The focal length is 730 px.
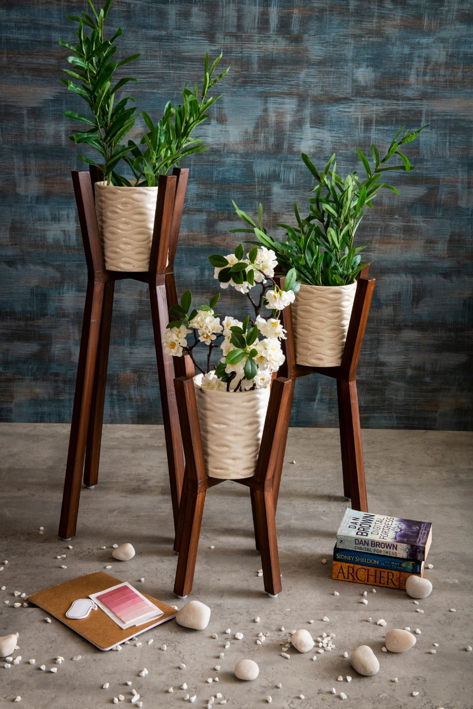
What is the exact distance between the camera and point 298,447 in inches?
116

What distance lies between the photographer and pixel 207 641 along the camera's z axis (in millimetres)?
1764

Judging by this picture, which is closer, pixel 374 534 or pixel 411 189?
pixel 374 534

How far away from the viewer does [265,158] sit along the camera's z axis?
2.93 m

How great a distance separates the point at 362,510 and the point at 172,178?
1.18 meters

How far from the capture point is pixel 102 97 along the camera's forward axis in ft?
6.82

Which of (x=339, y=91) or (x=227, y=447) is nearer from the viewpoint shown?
(x=227, y=447)

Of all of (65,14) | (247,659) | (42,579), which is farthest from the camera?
(65,14)

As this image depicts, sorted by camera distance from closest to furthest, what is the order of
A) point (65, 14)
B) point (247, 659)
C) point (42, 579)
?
1. point (247, 659)
2. point (42, 579)
3. point (65, 14)

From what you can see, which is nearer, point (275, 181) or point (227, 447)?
point (227, 447)

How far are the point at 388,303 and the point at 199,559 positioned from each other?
143 centimetres

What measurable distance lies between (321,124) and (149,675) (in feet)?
6.97

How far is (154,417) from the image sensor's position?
316 cm

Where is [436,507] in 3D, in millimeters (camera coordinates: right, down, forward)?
(669, 514, 2451)

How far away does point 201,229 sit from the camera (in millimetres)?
2992

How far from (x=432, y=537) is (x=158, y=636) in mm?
935

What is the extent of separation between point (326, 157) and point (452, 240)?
623 mm

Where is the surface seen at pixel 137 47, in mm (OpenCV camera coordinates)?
(-384, -1189, 2830)

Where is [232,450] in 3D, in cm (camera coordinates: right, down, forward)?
(-1, 24, 187)

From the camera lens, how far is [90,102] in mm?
2123

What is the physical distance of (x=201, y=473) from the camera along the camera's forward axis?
1.89 metres

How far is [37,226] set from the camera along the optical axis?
2.98 metres

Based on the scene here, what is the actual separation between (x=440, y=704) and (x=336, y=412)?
168 cm
